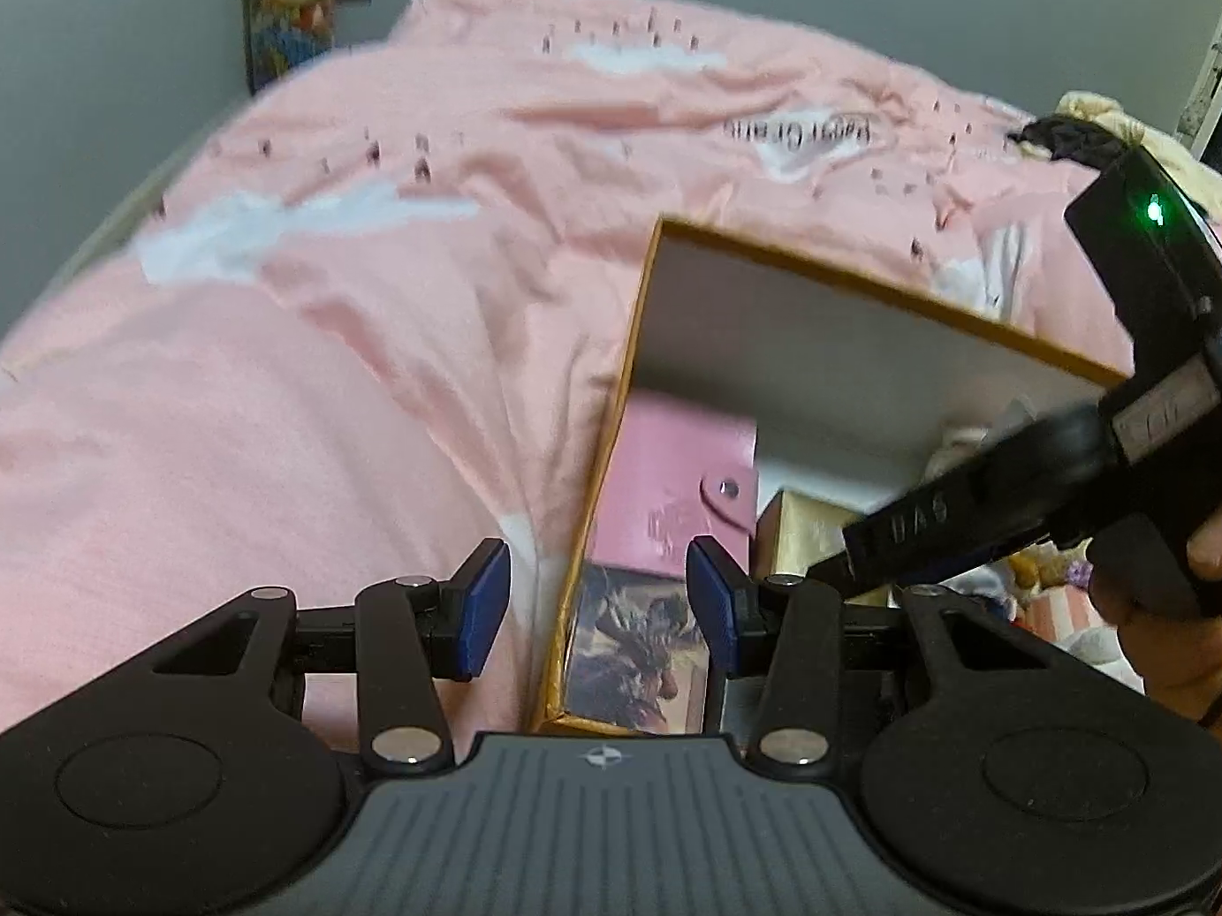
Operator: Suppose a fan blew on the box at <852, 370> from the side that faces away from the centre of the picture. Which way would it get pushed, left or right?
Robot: left
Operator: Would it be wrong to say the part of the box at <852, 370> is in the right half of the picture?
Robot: no
